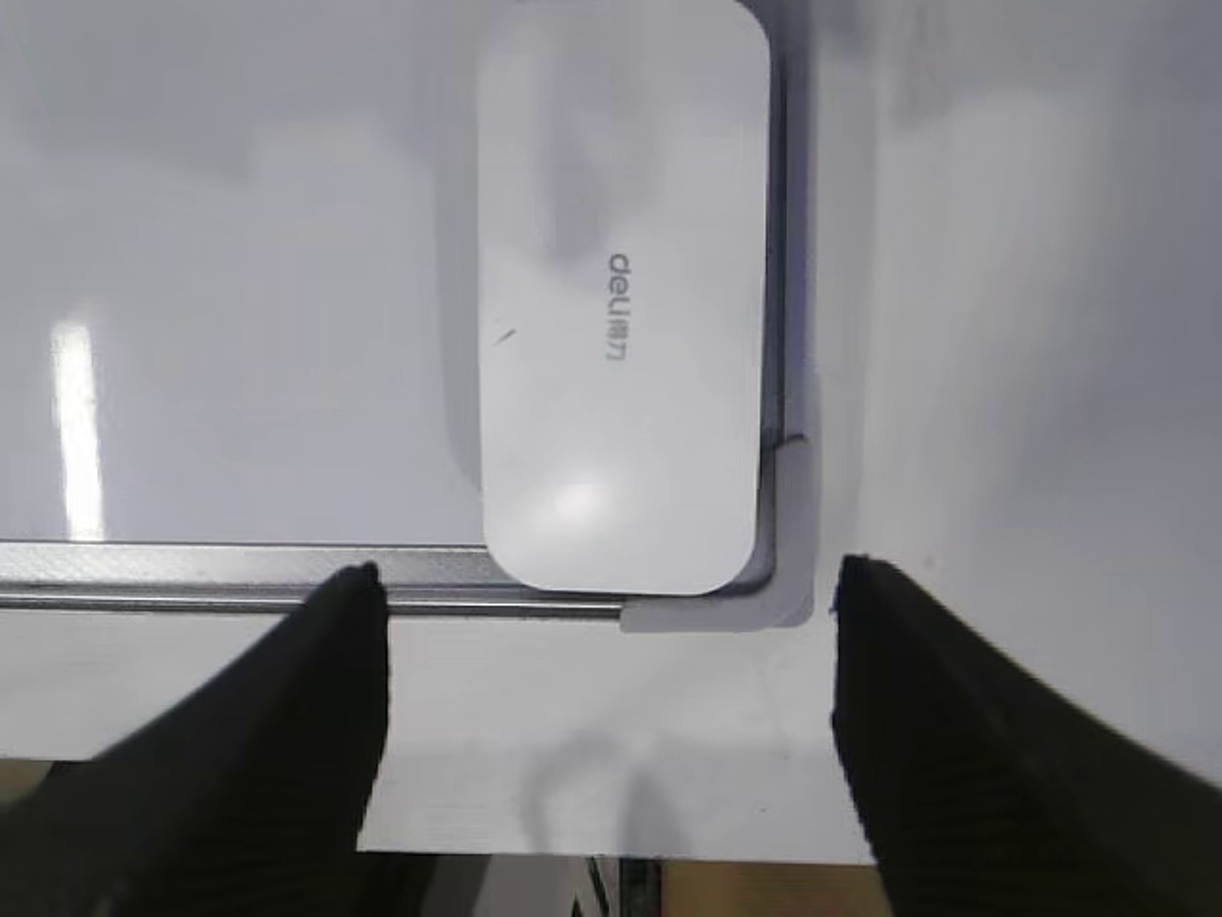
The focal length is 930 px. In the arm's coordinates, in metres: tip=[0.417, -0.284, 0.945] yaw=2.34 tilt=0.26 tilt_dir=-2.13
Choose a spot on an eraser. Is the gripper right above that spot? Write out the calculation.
Eraser: at (623, 306)
Spot straight below the gripper: (624, 473)
Offset right in the image ≈ -0.001 m
Offset up in the image ≈ 0.037 m
Image right, in the arm's axes = (cos(yaw), sin(yaw)) = (cos(2.34), sin(2.34)) = (-0.696, 0.718)
Image up, in the arm's axes = (-sin(yaw), cos(yaw)) = (-0.718, -0.696)
Move = offset right · image right + offset up · image up = -0.001 · (-0.696, 0.718) + 0.037 · (-0.718, -0.696) = (-0.026, -0.026) m
New position = tip + move = (0.417, -0.284) + (-0.026, -0.026) = (0.391, -0.310) m
Length of the move = √((-0.026)² + (-0.026)²) = 0.037 m
Lined up (within 0.02 m)? 0.037 ≥ 0.02, so no
